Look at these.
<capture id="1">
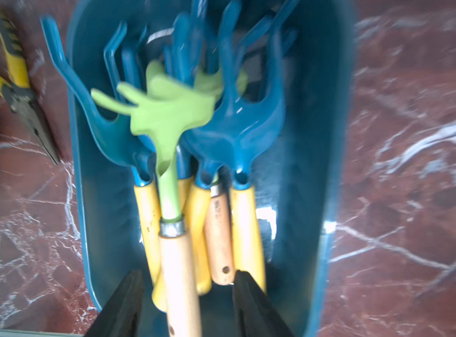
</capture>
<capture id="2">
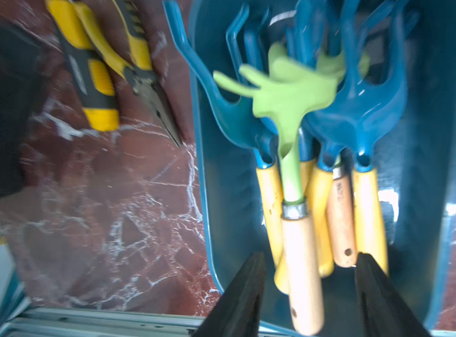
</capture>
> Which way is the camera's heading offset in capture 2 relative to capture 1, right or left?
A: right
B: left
B
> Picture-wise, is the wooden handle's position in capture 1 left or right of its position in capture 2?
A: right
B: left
B
